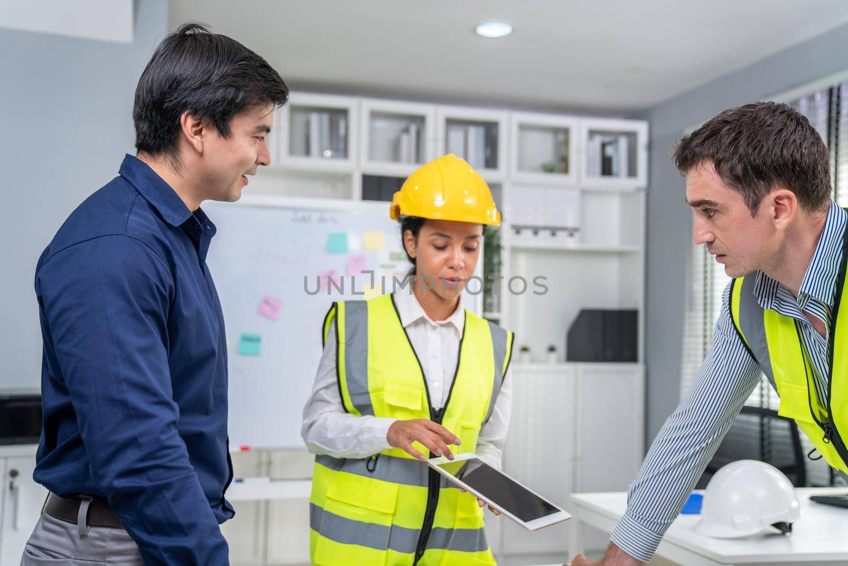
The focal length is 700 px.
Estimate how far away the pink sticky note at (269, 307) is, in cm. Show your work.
Edges: (259, 303), (280, 312)
True size ≈ 10.8 cm
Size in pixels = √((280 - 259)² + (312 - 303)²) = 23 px
Distance = focal length · true size / size in pixels = 700 · 10.8 / 23 = 328.7 cm
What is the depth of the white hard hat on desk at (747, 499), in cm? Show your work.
Edges: (701, 504), (799, 504)
True size ≈ 27.0 cm
Size in pixels = 799 - 701 = 98 px
Distance = focal length · true size / size in pixels = 700 · 27.0 / 98 = 192.9 cm
